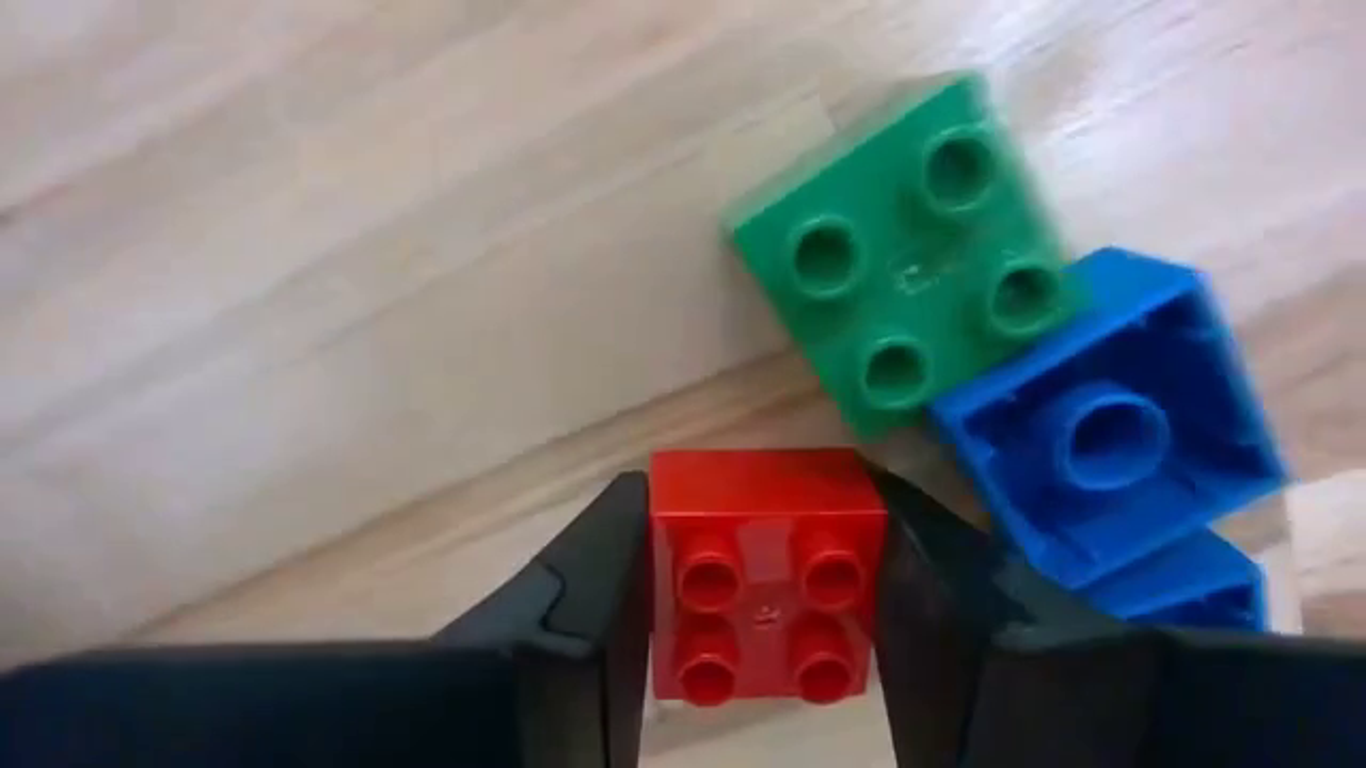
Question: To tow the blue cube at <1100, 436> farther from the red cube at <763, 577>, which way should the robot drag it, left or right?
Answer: Right

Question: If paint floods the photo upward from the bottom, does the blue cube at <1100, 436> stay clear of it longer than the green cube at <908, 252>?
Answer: No

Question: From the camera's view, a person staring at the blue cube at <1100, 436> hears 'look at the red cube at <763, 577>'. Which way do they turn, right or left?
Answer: Left

